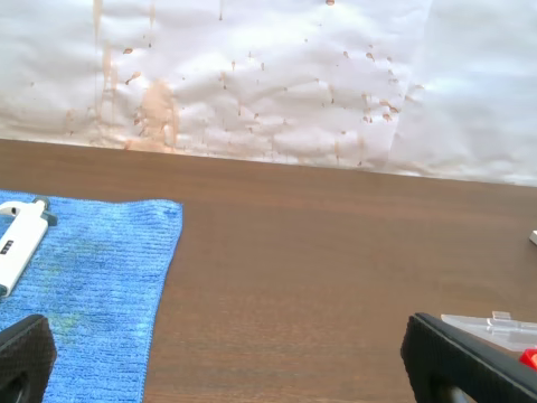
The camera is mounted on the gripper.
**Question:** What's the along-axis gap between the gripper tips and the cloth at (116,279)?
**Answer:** approximately 19 cm

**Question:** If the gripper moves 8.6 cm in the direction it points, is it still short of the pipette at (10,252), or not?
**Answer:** yes

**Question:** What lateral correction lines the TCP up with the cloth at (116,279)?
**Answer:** 11 cm left

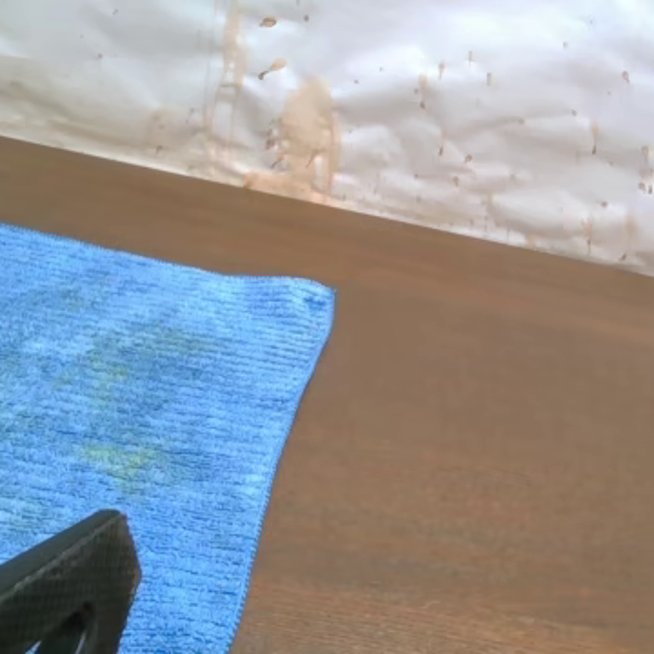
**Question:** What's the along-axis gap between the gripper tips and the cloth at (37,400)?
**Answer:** approximately 18 cm

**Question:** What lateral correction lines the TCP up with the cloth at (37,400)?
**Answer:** 21 cm left

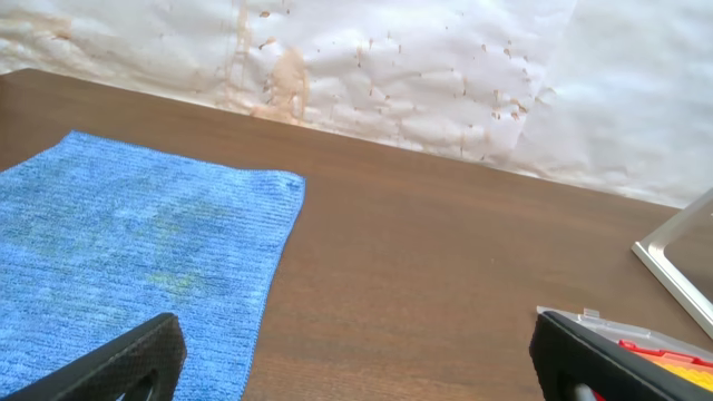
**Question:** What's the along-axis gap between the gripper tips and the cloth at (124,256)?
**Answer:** approximately 17 cm

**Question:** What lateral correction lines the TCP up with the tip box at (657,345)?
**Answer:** 28 cm right

